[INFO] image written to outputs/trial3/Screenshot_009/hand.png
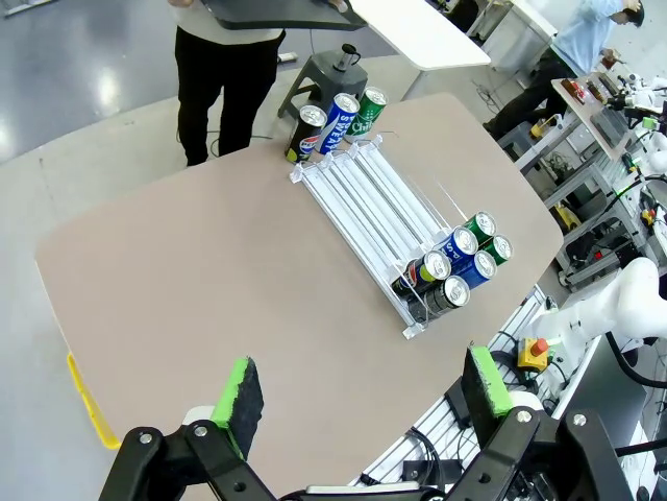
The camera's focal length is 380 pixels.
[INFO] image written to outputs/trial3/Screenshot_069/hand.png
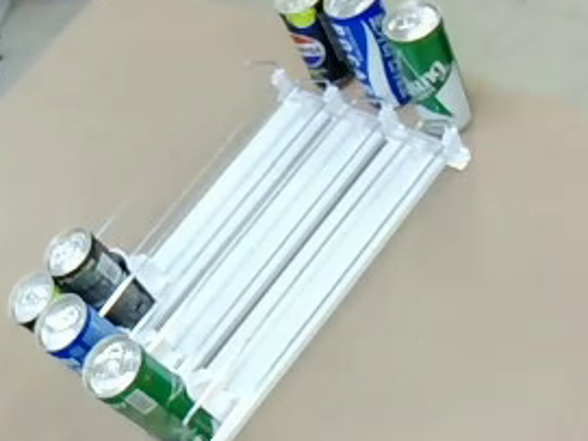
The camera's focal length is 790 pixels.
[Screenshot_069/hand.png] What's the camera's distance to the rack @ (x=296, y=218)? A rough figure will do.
0.8 m
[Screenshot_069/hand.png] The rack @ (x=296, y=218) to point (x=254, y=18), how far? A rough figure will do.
0.3 m
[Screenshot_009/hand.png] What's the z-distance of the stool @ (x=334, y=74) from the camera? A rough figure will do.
1.7 m
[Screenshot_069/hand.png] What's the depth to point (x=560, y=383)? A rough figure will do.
0.6 m
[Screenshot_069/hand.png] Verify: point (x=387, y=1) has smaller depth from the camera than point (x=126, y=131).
no
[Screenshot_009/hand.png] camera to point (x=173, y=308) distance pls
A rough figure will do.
0.5 m
